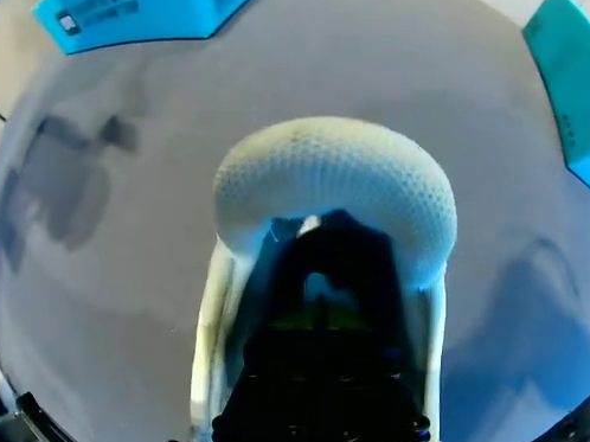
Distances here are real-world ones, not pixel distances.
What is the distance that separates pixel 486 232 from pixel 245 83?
21.3 centimetres

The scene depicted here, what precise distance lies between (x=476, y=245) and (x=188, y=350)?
0.206 m

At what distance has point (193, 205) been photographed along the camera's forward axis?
0.153 metres

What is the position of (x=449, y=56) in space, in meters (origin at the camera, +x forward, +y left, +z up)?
(0.175, -0.152, 0.167)

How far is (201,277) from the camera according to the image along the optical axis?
14.4cm

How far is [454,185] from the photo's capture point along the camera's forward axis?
0.487ft

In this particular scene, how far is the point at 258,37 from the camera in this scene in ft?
0.598

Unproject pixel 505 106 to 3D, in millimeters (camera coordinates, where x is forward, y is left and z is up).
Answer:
(162, -207, 115)

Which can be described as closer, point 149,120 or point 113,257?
point 113,257

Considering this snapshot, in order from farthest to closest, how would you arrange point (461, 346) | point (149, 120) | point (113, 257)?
point (149, 120) → point (113, 257) → point (461, 346)

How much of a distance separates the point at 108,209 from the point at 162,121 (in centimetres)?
8.1

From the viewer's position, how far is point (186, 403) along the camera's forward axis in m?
0.127

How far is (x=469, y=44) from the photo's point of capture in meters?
0.181

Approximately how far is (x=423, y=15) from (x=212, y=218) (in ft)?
1.030

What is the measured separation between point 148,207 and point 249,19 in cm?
20.4

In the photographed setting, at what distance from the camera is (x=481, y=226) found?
142 millimetres

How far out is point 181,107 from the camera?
169 millimetres

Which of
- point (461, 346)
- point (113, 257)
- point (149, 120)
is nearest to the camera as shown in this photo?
point (461, 346)

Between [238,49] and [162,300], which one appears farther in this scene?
[238,49]

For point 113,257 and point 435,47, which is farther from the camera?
point 435,47

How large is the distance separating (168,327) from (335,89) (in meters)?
0.204

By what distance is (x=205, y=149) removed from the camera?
16.0 centimetres

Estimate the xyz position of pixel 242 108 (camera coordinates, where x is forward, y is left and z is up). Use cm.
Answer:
(16.6, 4.0, 8.1)
